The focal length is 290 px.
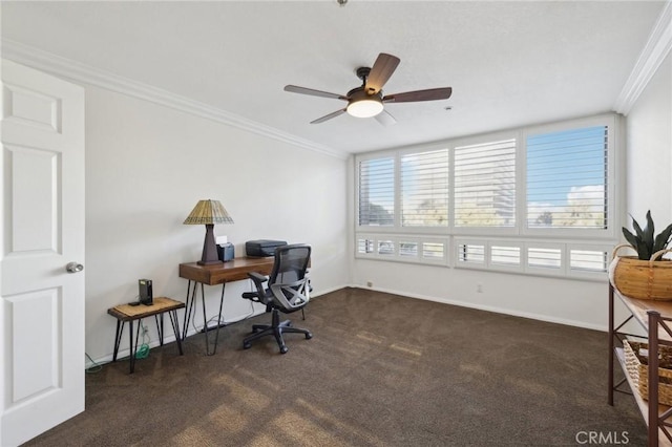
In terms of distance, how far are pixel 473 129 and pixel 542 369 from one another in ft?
9.64

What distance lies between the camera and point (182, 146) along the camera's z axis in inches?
122

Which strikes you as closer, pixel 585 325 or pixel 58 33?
pixel 58 33

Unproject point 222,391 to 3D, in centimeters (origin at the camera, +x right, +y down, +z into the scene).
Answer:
(-85, 126, 216)

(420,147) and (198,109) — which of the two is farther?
(420,147)

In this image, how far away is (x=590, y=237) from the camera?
3.44m

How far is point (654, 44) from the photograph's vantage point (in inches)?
77.6

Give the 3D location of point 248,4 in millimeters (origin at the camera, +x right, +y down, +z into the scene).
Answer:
(-507, -1265, 1673)

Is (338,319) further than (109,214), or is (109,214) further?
(338,319)

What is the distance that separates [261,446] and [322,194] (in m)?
3.77

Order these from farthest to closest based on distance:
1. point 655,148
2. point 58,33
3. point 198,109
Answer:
1. point 198,109
2. point 655,148
3. point 58,33

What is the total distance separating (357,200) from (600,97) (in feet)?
11.6

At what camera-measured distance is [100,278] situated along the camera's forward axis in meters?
2.53

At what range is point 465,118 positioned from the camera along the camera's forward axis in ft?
11.5

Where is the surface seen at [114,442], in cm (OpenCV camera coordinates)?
(-127, 126, 166)

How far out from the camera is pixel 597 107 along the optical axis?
3.18 m

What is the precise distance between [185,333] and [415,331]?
2.54 metres

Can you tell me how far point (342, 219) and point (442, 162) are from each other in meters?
2.00

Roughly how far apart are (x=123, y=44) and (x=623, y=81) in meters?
4.10

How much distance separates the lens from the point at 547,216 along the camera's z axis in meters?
3.69

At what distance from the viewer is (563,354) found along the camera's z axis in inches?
109

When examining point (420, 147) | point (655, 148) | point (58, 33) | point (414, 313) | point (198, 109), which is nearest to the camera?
point (58, 33)

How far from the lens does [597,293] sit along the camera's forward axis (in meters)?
3.39
